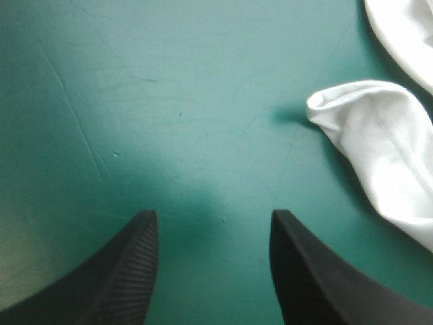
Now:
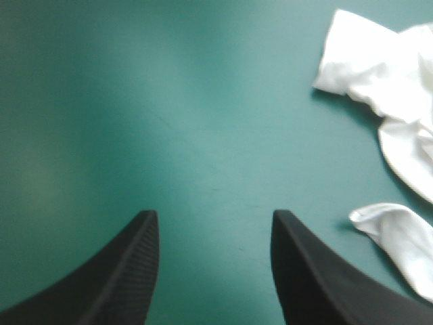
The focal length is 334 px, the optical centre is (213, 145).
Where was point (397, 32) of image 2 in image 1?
out of view
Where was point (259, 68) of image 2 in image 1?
out of view
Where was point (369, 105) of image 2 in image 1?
out of view
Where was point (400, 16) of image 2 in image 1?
out of view
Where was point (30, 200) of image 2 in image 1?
out of view
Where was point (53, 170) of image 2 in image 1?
out of view
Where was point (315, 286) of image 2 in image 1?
on the gripper
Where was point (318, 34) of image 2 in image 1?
out of view
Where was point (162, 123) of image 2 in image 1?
out of view
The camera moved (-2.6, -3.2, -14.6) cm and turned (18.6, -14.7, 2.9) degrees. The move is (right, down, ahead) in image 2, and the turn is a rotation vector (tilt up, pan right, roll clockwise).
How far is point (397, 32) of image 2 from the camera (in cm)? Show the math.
Same point in image 1: out of view, so can't triangulate
Depth by eye ≈ 40.4 cm
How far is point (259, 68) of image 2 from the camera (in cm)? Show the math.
Same point in image 1: out of view, so can't triangulate
Depth by eye ≈ 39.5 cm
